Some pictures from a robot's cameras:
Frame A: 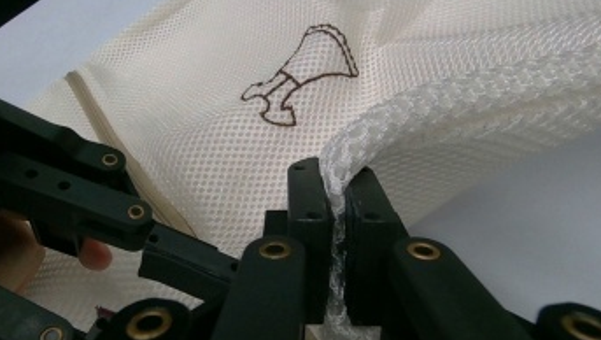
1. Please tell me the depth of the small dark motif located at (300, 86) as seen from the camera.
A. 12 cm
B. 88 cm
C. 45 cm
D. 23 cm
D
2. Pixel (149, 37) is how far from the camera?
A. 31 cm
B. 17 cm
A
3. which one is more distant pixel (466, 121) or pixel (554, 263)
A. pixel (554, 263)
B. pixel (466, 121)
A
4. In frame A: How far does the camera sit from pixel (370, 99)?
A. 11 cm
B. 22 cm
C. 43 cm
B
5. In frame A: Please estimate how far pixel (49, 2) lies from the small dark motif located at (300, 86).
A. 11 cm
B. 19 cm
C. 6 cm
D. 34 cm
D
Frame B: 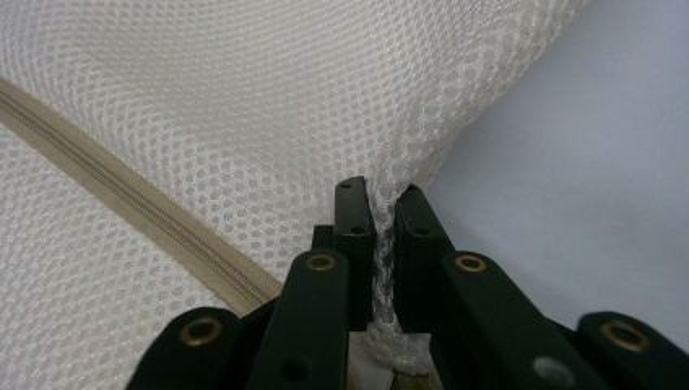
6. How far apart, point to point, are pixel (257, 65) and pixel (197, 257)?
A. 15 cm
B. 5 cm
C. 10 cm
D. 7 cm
C
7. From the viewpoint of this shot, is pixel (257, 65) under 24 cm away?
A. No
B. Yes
B
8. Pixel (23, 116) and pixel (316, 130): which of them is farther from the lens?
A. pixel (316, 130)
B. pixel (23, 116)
B
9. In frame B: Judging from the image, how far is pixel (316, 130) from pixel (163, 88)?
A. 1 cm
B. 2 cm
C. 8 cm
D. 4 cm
C
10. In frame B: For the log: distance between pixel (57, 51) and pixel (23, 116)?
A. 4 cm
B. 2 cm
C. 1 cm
A
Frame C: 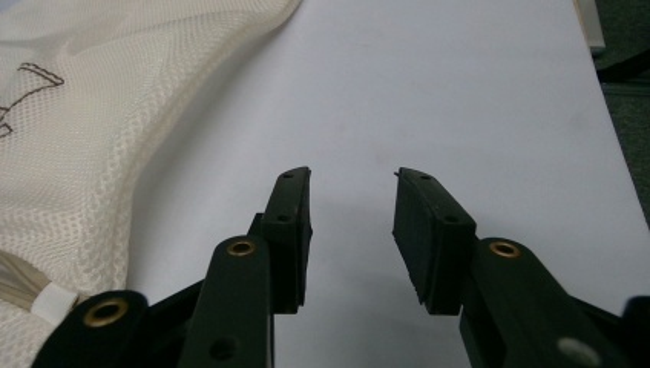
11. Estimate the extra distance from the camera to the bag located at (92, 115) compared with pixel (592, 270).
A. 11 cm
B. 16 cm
A
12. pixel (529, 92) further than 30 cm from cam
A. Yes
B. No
B
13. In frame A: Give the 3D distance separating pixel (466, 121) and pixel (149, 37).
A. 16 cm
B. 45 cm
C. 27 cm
C
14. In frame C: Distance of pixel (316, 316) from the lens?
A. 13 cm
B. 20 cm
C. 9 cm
A
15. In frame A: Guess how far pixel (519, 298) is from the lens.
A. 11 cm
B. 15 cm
B
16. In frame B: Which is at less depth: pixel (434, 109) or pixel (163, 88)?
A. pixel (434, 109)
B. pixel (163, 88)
A
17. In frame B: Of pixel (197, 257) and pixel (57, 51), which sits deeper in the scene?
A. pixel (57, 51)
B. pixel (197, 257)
A
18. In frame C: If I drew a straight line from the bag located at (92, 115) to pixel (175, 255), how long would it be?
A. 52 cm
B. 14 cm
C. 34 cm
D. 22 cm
B
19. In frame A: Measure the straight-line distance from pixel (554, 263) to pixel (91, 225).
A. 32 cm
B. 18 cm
B
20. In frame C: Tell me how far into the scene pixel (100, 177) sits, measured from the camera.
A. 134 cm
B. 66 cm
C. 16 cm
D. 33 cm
C
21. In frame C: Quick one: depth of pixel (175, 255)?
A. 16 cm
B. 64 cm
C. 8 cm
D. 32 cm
A
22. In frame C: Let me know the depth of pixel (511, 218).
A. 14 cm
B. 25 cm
A
